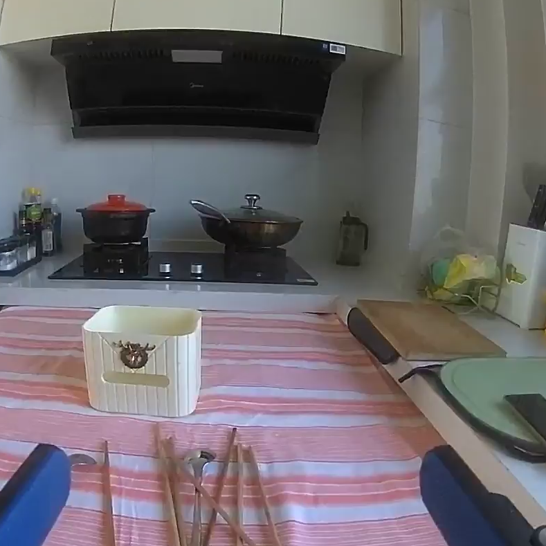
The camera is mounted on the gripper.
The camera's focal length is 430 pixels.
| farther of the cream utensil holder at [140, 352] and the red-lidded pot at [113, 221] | the red-lidded pot |
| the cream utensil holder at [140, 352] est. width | 6 inches |
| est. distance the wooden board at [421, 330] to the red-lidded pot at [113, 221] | 35 inches |
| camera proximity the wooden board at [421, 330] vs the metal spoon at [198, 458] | the metal spoon |
